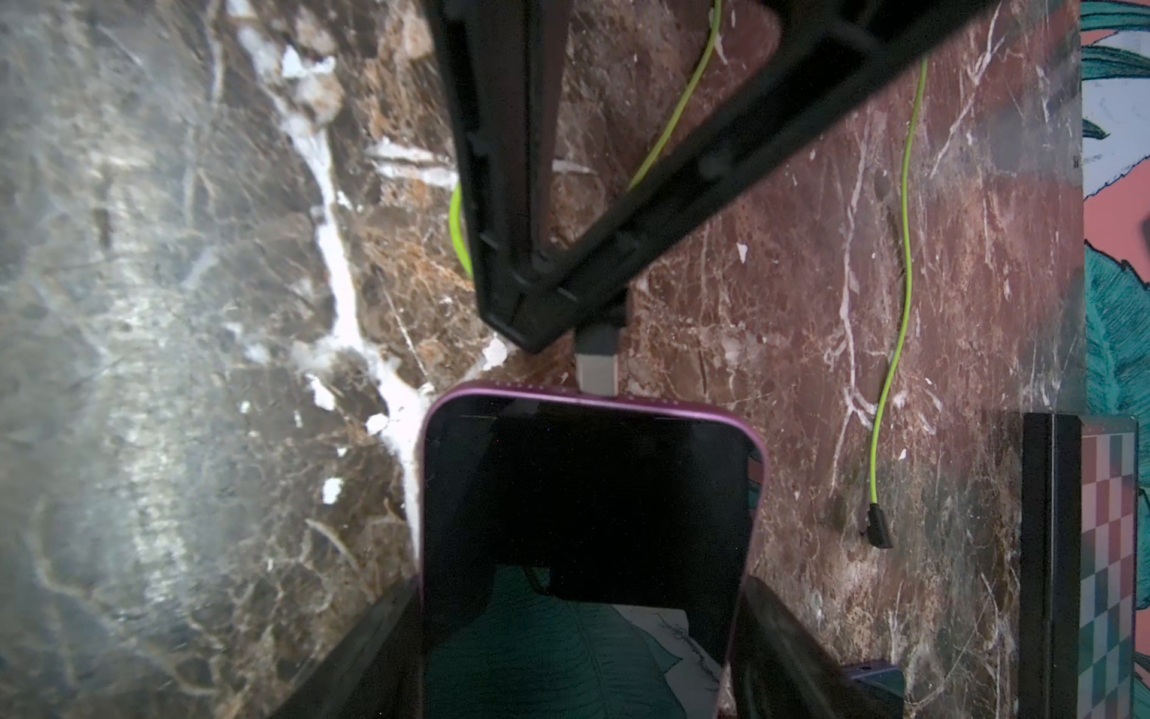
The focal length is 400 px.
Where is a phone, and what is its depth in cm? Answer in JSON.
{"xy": [593, 500], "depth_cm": 8.5}
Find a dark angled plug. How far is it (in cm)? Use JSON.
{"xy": [876, 520], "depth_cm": 20.4}
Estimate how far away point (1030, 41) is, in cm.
31.4
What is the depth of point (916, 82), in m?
0.241
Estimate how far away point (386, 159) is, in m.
0.115
